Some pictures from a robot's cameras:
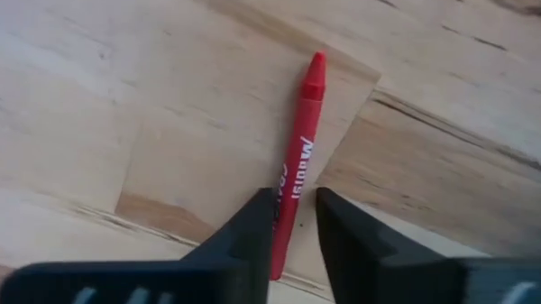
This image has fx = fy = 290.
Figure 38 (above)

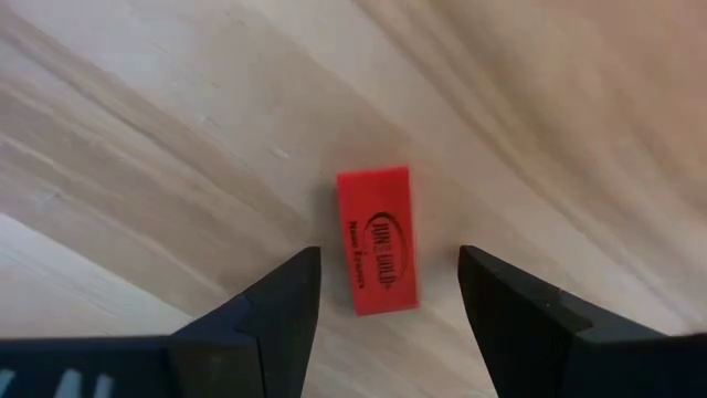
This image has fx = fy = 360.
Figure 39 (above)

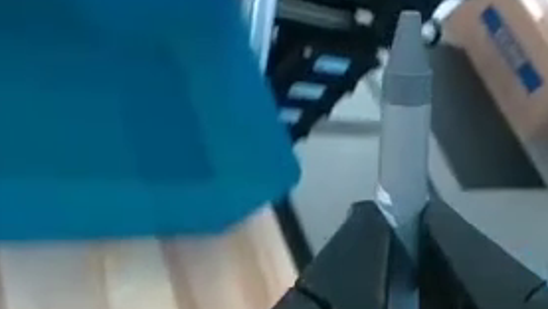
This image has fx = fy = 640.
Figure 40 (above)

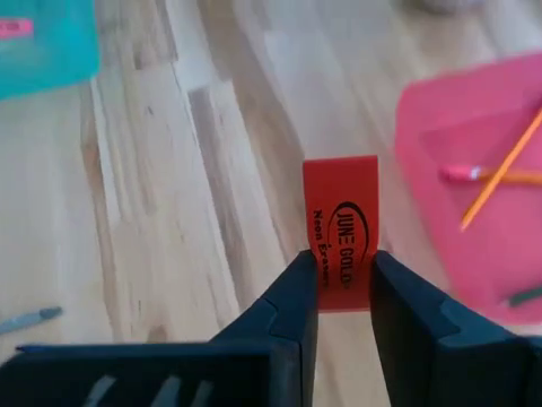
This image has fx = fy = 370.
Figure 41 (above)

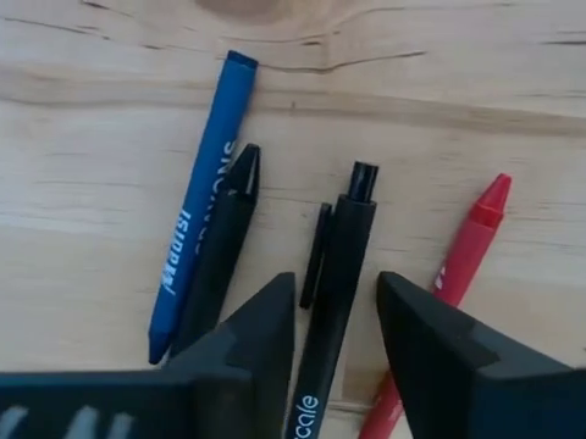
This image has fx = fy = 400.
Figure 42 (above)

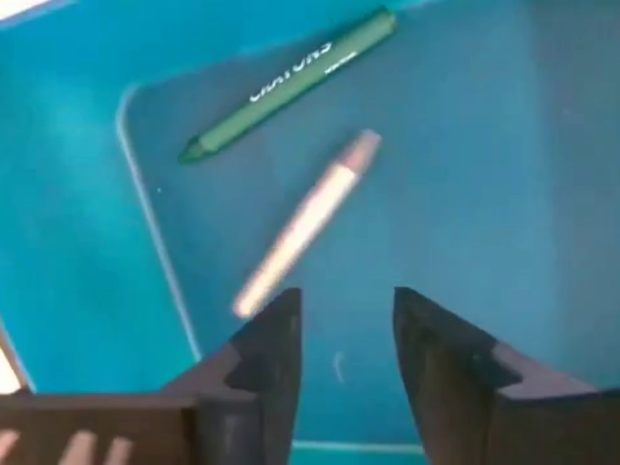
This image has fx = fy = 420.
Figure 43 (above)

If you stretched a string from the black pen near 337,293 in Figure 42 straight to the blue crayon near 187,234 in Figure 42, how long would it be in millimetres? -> 41 mm.
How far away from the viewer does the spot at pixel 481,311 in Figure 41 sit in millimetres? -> 267 mm.
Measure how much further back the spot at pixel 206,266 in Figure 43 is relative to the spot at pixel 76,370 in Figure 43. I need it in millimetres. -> 31 mm.
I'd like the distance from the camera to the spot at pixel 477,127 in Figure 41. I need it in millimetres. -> 321 mm.
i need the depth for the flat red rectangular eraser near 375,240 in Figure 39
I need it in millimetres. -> 100 mm.
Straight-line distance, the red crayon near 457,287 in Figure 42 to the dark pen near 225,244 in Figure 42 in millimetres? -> 60 mm.
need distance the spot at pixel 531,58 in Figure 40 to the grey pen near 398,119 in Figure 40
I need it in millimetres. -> 2891 mm.
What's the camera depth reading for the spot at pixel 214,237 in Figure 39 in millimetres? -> 107 mm.
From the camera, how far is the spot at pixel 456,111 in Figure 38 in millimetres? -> 95 mm.
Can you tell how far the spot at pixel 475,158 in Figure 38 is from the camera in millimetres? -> 102 mm.
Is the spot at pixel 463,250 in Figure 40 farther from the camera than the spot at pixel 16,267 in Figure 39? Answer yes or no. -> No.
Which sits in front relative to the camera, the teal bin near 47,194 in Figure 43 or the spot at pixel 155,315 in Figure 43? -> The teal bin near 47,194 in Figure 43.
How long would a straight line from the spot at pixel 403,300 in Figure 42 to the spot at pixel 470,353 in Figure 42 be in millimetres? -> 24 mm.
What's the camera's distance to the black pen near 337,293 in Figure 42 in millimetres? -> 101 mm.
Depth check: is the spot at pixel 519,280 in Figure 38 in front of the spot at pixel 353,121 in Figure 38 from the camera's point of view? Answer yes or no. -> Yes.
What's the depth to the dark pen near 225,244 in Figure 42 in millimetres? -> 99 mm.
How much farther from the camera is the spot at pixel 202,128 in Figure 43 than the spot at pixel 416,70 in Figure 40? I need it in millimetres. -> 61 mm.
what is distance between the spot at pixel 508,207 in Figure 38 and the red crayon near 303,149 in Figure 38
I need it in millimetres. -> 89 mm.
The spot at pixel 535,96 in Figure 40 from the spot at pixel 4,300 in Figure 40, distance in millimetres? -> 2710 mm.
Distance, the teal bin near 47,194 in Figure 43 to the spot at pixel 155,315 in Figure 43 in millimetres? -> 66 mm.
